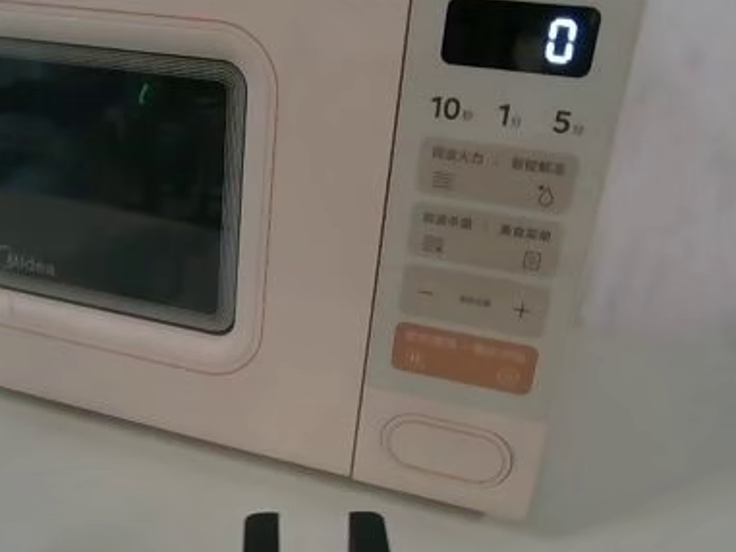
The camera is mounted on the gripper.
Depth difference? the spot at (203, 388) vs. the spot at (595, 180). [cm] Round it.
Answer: Around 7 centimetres, I think.
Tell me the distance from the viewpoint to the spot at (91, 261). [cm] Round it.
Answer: Looks like 36 centimetres.
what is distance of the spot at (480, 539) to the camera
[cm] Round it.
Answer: It's roughly 35 centimetres from the lens.
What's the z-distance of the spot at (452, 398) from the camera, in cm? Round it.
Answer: I'd estimate 33 centimetres.
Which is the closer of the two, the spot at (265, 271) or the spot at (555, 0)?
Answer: Should be the spot at (555, 0).
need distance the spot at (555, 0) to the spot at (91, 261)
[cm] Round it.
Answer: About 23 centimetres, straight-line.
